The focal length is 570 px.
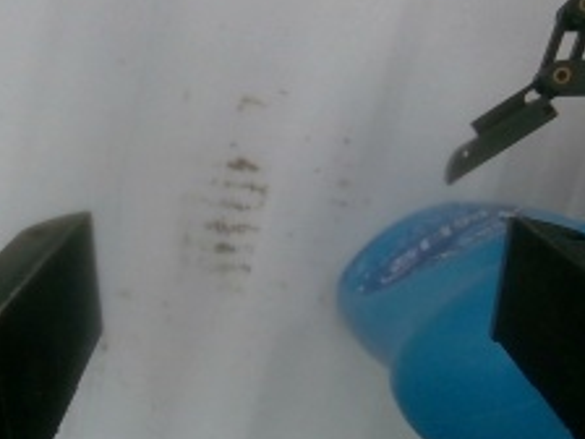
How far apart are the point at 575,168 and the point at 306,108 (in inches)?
5.66

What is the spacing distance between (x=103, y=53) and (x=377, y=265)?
0.590ft

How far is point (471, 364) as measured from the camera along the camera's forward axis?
0.150 m

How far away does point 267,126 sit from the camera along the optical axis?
0.301 metres

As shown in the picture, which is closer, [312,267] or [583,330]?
[583,330]

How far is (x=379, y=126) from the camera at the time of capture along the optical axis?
0.996 ft

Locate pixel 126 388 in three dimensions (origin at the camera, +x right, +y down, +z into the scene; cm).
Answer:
(-9.2, 9.3, 30.5)

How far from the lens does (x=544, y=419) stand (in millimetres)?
137

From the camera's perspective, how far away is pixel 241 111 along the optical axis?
0.300 m

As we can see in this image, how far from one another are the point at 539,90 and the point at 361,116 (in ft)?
0.390

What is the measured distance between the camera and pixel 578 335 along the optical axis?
8.4cm

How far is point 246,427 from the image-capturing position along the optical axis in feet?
1.012

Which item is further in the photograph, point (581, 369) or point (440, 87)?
point (440, 87)

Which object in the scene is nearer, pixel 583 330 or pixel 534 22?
pixel 583 330

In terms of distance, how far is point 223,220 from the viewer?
302 mm

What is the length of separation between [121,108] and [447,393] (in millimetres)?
222

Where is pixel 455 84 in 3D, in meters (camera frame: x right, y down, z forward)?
(0.084, -0.070, 0.304)

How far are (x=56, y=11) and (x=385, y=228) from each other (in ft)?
0.686

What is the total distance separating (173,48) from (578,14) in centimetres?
19.1

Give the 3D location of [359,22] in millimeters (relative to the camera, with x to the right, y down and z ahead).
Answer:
(34, -102, 300)

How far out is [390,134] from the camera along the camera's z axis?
0.997 ft
